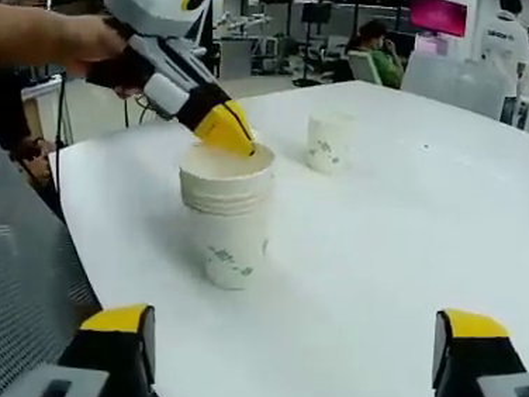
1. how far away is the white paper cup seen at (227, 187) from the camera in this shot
Its depth is about 19.1 cm.
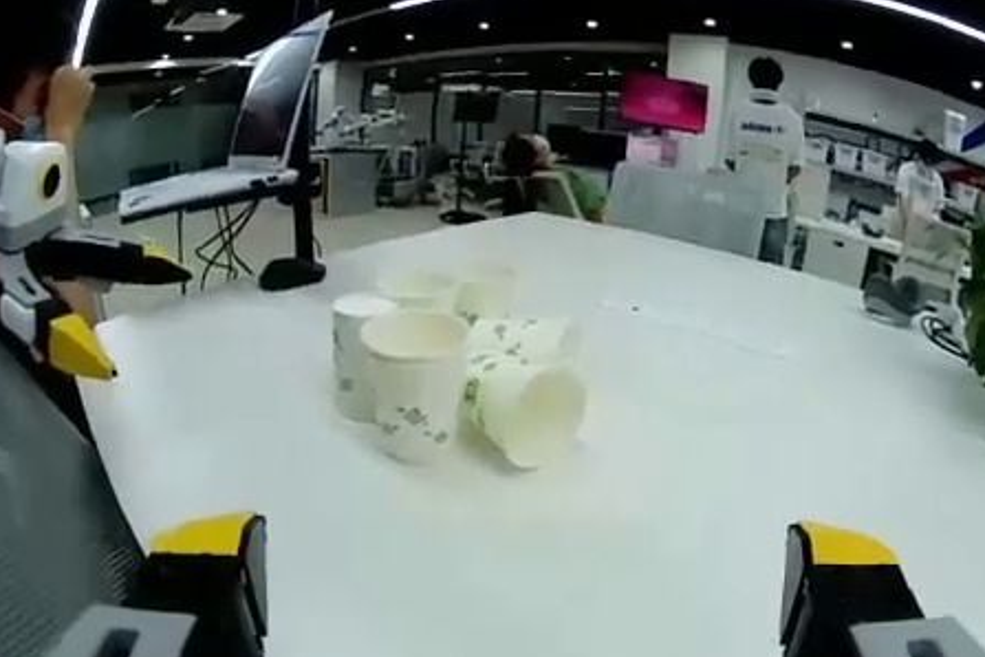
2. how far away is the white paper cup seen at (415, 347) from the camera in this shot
Its depth is about 29.2 cm.
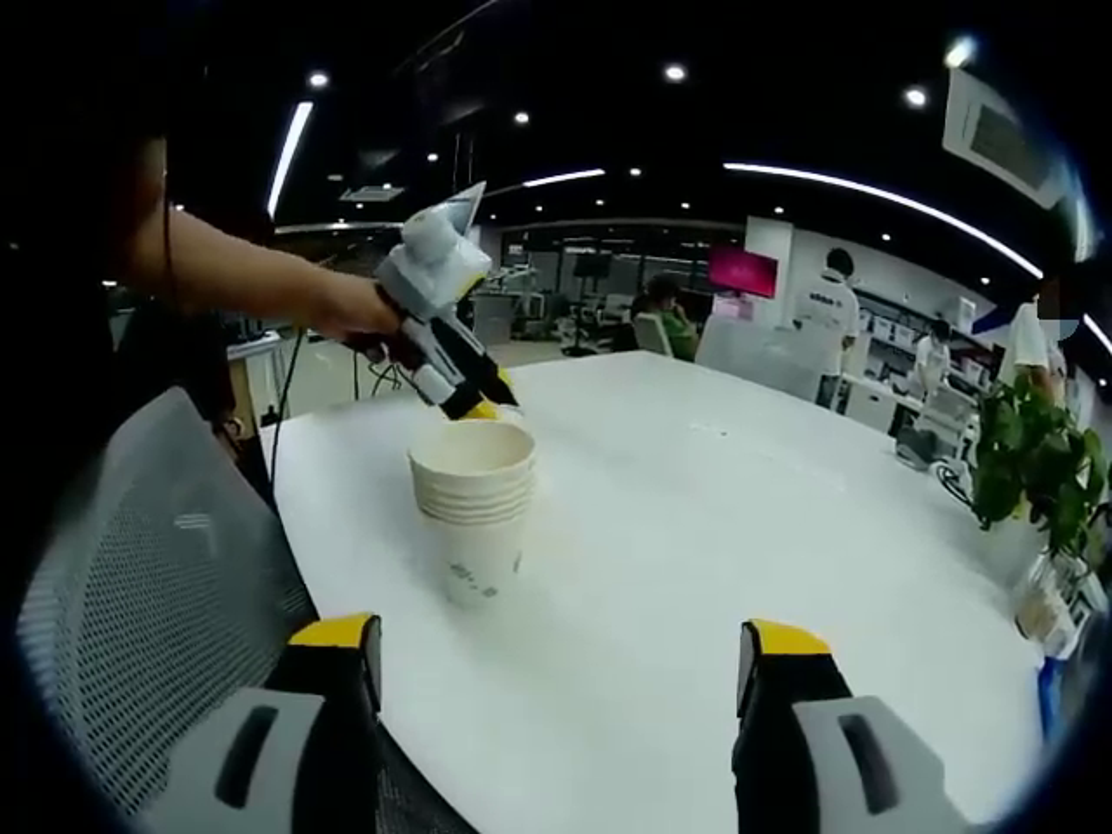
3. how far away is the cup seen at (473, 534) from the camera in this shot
Its depth is about 19.4 cm.
